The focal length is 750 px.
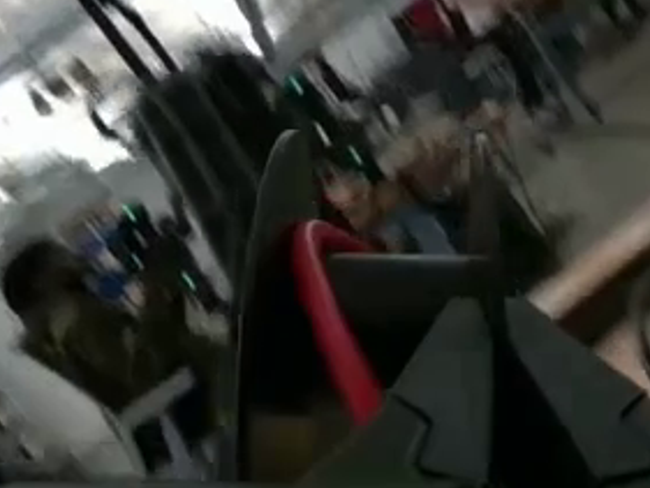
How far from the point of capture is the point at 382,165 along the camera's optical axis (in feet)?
7.762

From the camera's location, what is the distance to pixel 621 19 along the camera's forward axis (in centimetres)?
515.0

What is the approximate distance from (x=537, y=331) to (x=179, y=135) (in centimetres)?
37.9

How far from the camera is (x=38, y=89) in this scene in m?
5.260

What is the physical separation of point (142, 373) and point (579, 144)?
297.0cm

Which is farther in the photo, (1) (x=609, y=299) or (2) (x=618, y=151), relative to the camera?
(2) (x=618, y=151)

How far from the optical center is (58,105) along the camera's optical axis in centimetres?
527.8

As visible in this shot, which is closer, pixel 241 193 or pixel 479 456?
pixel 479 456

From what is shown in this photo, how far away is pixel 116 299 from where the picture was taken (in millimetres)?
2657

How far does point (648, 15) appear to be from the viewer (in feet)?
16.836

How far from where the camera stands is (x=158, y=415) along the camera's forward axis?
254.6 cm

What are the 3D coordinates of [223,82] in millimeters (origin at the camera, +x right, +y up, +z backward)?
(-66, 109, -511)

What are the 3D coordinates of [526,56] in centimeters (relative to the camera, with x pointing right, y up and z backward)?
(139.7, 130.0, -502.7)

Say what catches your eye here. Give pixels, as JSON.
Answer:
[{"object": "red cord", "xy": [334, 318]}]

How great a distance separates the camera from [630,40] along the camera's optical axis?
518.8cm

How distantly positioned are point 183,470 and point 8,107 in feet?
11.566

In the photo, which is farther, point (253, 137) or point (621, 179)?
point (621, 179)

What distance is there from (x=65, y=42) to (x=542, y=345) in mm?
5624
